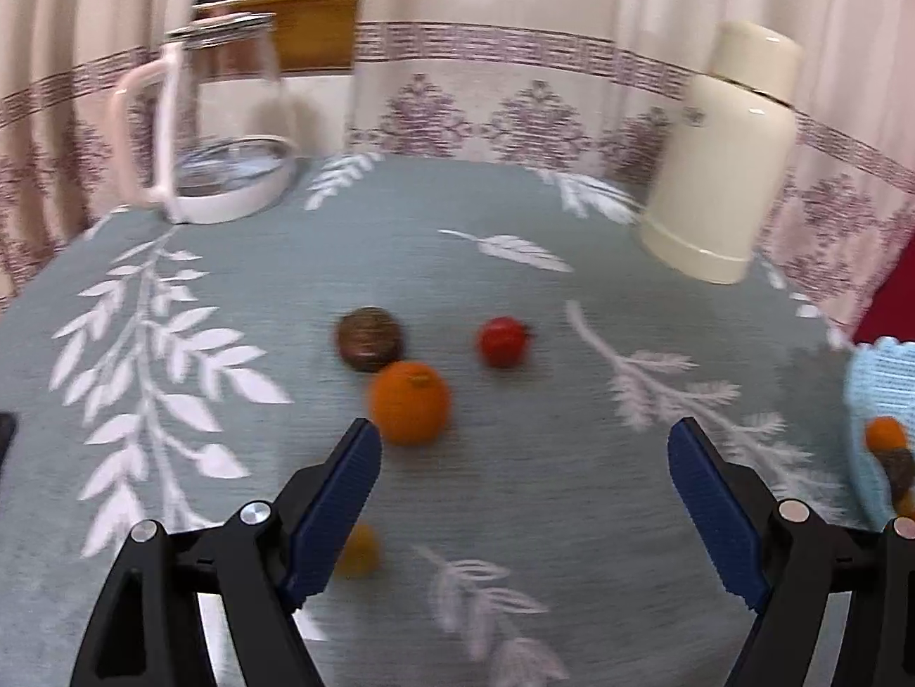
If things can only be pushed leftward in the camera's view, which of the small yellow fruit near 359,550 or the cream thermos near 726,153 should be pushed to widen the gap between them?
the small yellow fruit
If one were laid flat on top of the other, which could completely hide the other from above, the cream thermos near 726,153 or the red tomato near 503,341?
the cream thermos
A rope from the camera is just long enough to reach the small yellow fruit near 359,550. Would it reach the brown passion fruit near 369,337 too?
no
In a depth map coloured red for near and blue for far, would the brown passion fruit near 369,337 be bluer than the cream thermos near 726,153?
no
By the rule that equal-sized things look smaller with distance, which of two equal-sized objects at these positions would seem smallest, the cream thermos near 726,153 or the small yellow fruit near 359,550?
the cream thermos
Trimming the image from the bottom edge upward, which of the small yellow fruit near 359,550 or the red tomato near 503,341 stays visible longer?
the red tomato
